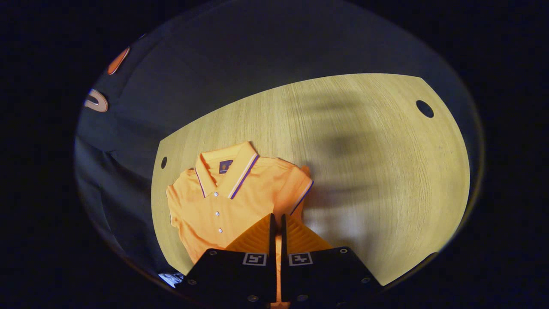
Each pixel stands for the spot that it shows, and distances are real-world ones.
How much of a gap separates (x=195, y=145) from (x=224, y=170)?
164 mm

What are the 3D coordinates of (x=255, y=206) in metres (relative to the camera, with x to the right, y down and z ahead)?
(-0.033, 0.092, 0.218)

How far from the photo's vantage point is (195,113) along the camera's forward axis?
1.190ft

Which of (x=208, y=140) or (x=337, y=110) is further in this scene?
(x=208, y=140)

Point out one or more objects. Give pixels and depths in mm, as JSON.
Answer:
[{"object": "wooden table", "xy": [364, 171], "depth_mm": 176}, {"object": "orange polo shirt", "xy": [223, 201], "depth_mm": 244}]

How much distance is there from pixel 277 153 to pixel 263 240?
0.577 feet

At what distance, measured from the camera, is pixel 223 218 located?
0.231 metres

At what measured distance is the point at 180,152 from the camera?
37.3 centimetres

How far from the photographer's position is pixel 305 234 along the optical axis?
9.6 cm

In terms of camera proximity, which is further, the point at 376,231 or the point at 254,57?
the point at 254,57

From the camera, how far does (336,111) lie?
0.224m

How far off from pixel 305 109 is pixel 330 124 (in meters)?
0.064

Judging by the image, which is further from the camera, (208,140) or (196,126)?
(196,126)

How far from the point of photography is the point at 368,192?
163 millimetres

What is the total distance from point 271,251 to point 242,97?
14.66 inches

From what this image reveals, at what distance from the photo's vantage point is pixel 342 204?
0.174 m

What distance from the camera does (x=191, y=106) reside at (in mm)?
326

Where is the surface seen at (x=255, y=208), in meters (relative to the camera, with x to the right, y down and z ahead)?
(-0.032, 0.095, 0.217)
